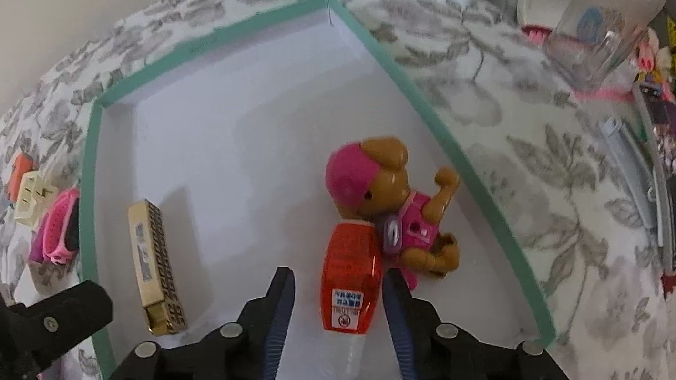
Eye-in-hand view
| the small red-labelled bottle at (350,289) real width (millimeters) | 25 |
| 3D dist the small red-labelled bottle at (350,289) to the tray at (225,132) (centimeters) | 13.6 |
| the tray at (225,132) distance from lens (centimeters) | 19.1 |
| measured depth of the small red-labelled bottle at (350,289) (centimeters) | 12.5 |
